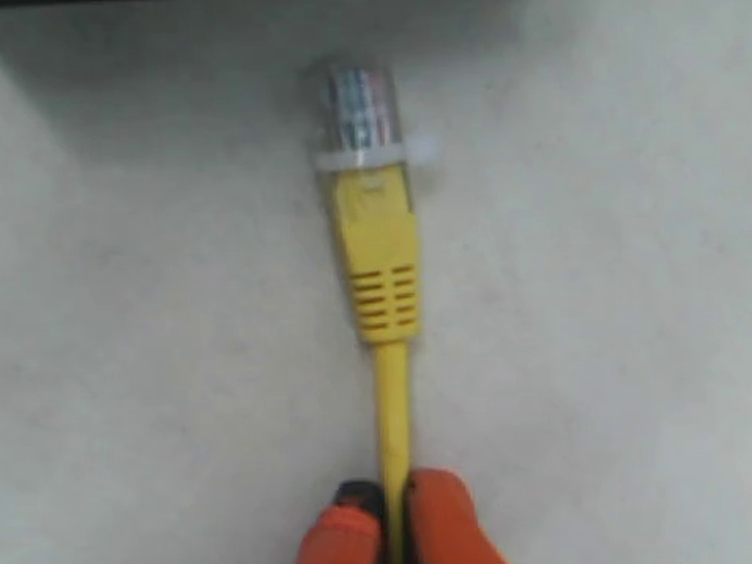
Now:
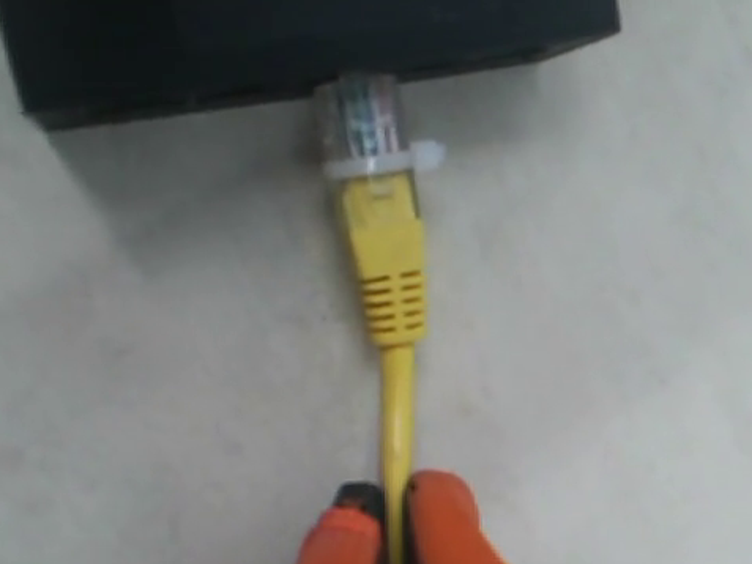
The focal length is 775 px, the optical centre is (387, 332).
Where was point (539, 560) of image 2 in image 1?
[572, 442]
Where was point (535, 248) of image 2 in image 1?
[534, 93]
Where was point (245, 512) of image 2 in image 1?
[238, 411]
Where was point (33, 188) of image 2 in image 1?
out of view
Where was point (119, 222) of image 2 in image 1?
[57, 106]
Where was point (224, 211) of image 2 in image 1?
[171, 83]
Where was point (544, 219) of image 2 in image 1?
[543, 58]
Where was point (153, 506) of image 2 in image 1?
[140, 409]
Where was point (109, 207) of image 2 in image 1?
[44, 89]
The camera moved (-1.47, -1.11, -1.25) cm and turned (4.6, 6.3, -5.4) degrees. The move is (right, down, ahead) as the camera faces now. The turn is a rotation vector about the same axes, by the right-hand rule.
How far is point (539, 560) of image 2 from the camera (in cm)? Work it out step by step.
Match in image 1: (572, 442)
Lens distortion: small
Without the rotation = (572, 442) rotated by (-4.6, -6.3, 5.4) degrees = (472, 517)
Parallax in x = 472 - 539 = -67 px
Pixels from centre = 472 - 387 = 85 px
Depth = (focal length * move right - pixels from centre * move ahead) / parallax = (775 * (-1.47) - 85 * (-1.25)) / (-67) = (-1139.25 - (-106.25)) / (-67) = -1033 / (-67) = 15.4 cm
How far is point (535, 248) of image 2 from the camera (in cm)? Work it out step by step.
Match in image 1: (534, 93)
Lens distortion: small
Without the rotation = (534, 93) rotated by (-4.6, -6.3, 5.4) degrees = (463, 173)
Parallax in y = 173 - 248 = -75 px
Pixels from centre = 173 - 332 = -159 px
Depth = (focal length * move down - pixels from centre * move ahead) / parallax = (775 * (-1.11) - (-159) * (-1.25)) / (-75) = (-860.25 - 198.75) / (-75) = -1059 / (-75) = 14.1 cm
